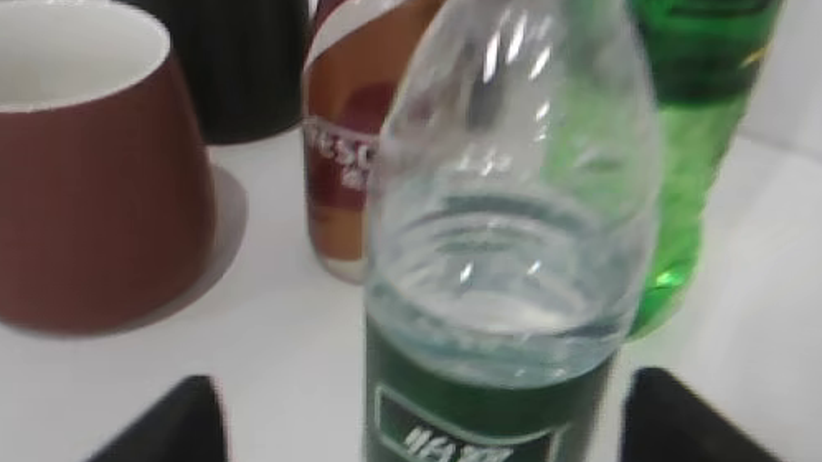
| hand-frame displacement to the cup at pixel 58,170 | Left by 10.1cm; up by 0.5cm; forward by 12.0cm. |
